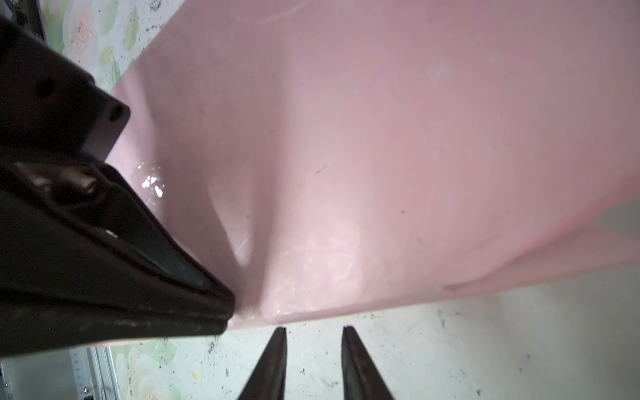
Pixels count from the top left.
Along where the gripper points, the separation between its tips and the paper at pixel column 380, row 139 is 0.7 cm.
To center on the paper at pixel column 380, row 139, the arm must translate right.
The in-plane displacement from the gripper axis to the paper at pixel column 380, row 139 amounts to 2.1 cm right and 7.5 cm up.
